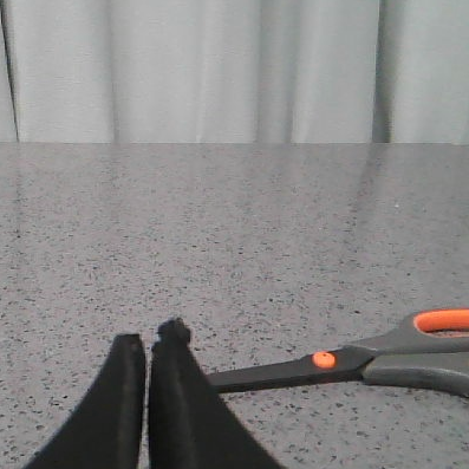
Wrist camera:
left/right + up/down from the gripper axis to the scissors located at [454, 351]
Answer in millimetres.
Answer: The gripper should go 148 millimetres right and 90 millimetres down.
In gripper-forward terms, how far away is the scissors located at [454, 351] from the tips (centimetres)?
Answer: 14.1 centimetres more.
